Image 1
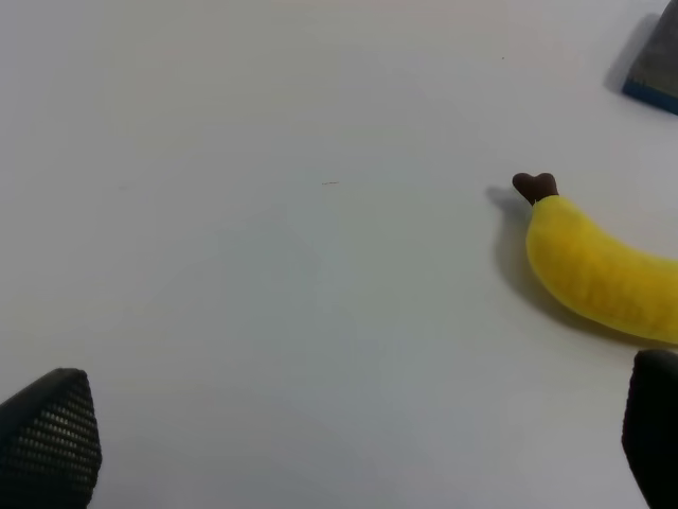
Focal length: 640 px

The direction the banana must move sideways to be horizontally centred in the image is left.
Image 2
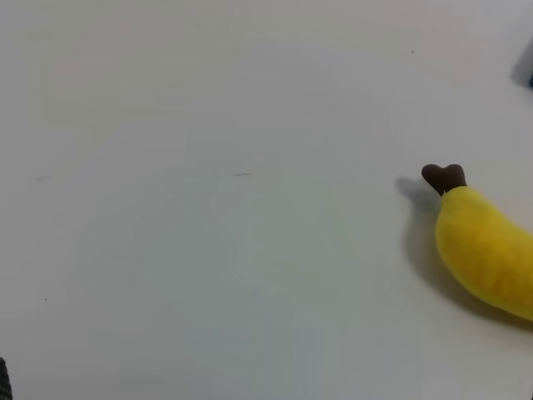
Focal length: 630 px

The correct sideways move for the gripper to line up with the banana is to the right.
